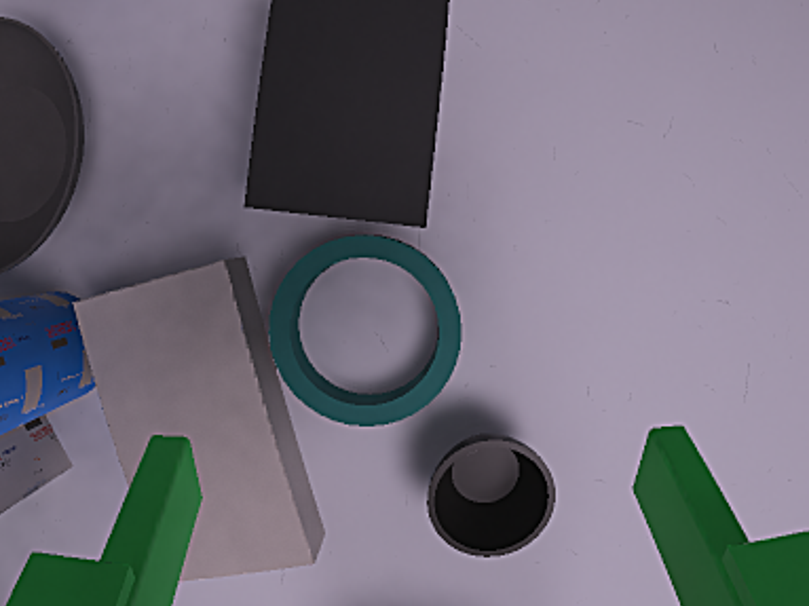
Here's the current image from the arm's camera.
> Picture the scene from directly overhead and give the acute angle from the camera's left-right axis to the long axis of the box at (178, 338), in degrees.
75°
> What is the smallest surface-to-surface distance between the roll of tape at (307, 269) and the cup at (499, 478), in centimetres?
2.6 cm
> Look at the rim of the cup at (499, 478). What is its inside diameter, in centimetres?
5.7 cm
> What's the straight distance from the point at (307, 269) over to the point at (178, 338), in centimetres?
7.5 cm
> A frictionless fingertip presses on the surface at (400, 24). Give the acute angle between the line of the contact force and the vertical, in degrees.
0°
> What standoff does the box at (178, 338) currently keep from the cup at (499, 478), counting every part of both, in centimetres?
6.7 cm
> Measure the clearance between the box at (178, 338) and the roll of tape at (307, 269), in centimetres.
0.7 cm
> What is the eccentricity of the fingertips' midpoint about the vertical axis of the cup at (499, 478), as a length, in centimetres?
8.6 cm
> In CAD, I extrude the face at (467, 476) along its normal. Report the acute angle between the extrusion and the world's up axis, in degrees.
0°
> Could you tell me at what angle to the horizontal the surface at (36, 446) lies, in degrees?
90°
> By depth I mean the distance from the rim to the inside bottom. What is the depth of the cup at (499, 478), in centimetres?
4.1 cm
